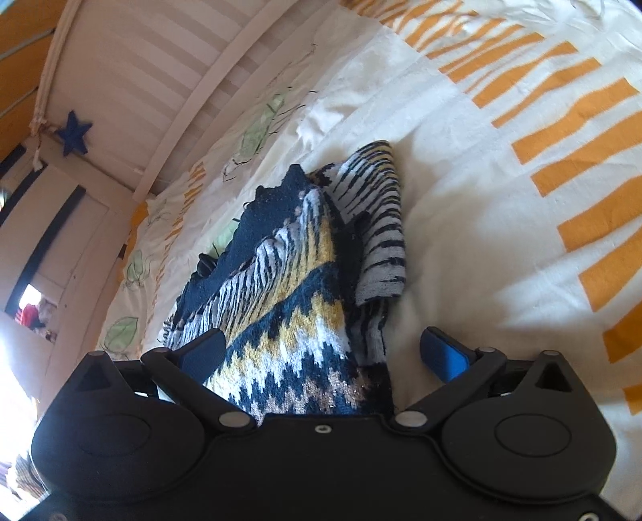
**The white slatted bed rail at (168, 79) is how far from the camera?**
The white slatted bed rail at (168, 79) appears at a camera distance of 868 millimeters.

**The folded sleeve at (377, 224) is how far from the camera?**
The folded sleeve at (377, 224) appears at a camera distance of 162 millimeters.

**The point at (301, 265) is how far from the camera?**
The point at (301, 265) appears at a camera distance of 174 millimeters.

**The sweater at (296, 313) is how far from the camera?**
The sweater at (296, 313) appears at a camera distance of 150 millimeters.

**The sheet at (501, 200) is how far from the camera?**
The sheet at (501, 200) appears at a camera distance of 122 millimeters.

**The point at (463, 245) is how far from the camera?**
The point at (463, 245) appears at a camera distance of 131 millimeters.

